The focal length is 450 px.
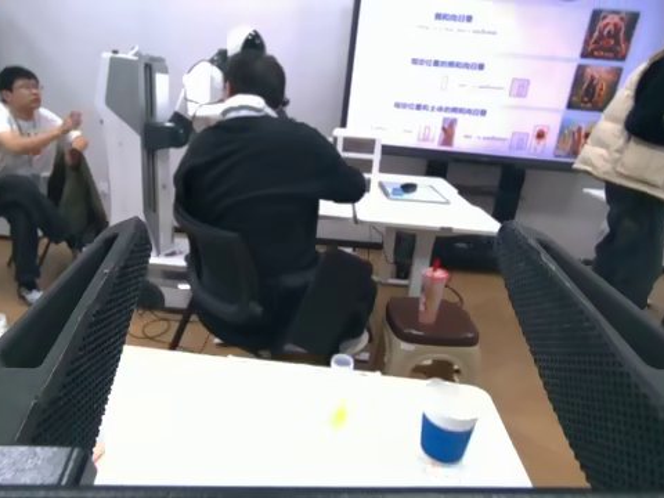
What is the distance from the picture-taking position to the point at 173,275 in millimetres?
2326

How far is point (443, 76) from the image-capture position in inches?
113.88

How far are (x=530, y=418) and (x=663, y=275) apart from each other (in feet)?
8.29

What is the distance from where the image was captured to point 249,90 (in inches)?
54.93

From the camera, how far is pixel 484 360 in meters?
2.22

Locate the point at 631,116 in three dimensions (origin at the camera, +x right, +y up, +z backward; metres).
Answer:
(1.154, 0.512, -1.846)

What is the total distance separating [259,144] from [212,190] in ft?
0.60

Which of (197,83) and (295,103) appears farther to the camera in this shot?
(295,103)

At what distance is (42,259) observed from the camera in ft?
8.56

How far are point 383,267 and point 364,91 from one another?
3.899 feet

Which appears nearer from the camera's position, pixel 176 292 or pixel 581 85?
pixel 176 292

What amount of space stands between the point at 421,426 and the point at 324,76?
2828mm

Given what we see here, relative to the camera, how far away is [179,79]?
122.20 inches

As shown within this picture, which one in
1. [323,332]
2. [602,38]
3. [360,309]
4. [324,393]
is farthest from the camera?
[602,38]

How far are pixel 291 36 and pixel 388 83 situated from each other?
0.74m

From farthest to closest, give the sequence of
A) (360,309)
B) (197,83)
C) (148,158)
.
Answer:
(148,158), (197,83), (360,309)

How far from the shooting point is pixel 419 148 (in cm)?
303.5

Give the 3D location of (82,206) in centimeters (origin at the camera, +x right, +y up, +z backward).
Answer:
(-146.5, 24.8, -250.3)

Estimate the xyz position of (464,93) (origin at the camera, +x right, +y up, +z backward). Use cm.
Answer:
(82.6, 98.3, -292.9)

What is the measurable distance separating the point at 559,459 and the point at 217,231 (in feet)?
4.70

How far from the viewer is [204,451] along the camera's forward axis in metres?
0.59

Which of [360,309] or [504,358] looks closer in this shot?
[360,309]

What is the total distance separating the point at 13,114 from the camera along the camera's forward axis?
227.4 centimetres
